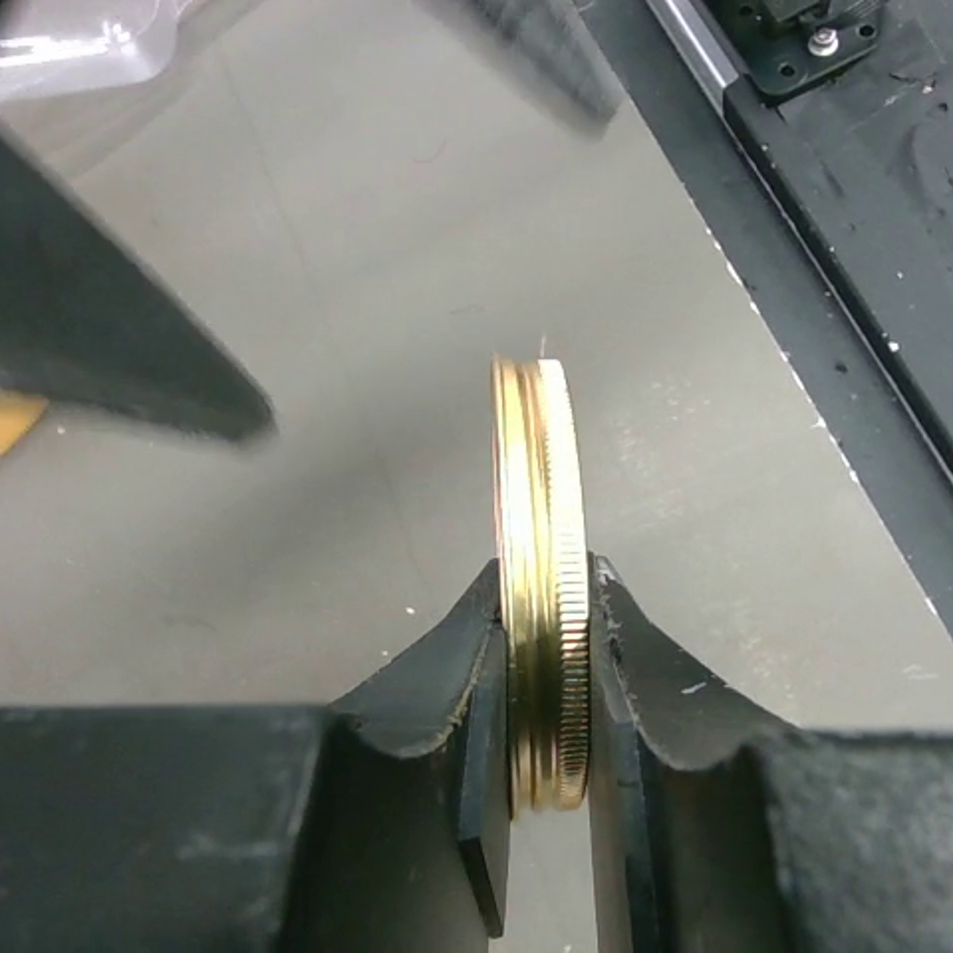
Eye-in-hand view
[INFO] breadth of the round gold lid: 12 mm.
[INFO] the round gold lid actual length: 68 mm.
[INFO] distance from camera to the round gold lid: 108 mm.
